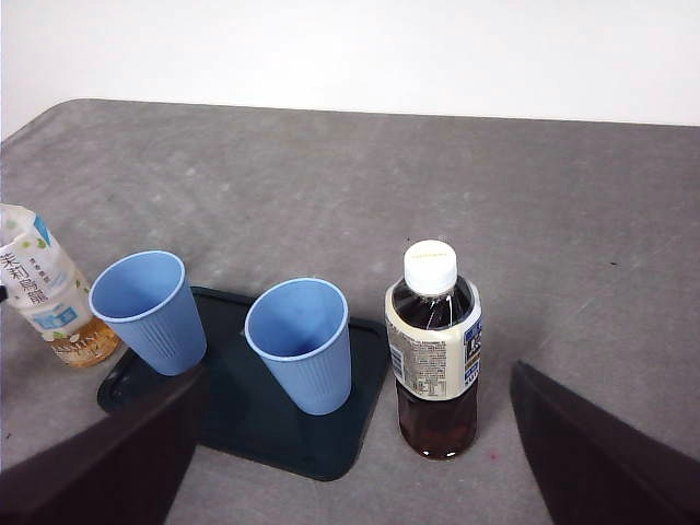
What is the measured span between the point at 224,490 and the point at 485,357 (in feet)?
0.845

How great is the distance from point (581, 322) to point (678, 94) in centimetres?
39.0

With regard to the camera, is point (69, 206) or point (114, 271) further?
point (69, 206)

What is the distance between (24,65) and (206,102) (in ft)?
1.235

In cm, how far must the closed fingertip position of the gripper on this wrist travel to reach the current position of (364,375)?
35.1

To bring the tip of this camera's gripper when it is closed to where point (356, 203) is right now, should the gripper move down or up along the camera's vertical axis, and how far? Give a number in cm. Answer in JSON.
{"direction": "up", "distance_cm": 10.5}

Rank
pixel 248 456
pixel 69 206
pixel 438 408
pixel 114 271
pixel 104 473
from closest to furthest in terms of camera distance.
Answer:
pixel 104 473
pixel 438 408
pixel 248 456
pixel 114 271
pixel 69 206

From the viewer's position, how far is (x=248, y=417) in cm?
45.0

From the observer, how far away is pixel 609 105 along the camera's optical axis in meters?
0.693

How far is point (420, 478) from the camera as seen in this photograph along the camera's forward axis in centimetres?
39.9

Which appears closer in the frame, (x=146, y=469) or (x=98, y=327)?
(x=146, y=469)

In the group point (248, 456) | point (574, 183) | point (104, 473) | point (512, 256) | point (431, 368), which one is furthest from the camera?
point (574, 183)

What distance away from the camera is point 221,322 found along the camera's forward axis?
0.534m

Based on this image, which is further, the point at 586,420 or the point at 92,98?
the point at 92,98

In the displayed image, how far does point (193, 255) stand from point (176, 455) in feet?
1.775

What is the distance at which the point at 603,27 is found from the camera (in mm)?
628

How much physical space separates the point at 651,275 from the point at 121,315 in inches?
20.64

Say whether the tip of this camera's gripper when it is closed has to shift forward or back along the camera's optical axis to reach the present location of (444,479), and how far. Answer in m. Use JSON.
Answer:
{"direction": "forward", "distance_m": 0.274}

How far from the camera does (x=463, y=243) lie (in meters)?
0.575

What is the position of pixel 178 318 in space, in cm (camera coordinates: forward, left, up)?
(44.7, 16.3, -5.2)

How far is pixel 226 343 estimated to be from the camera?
511 mm

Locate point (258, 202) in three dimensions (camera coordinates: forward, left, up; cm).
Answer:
(67.3, 13.7, 7.9)

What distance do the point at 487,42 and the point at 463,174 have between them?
0.622ft

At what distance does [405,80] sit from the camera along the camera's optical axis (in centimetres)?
75.4

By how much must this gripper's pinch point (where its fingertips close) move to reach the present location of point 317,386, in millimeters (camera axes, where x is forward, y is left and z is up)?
(277, 34, -73)

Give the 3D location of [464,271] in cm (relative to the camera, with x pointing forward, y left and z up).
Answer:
(54.5, -11.7, -1.2)

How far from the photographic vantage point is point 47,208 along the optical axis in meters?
0.724
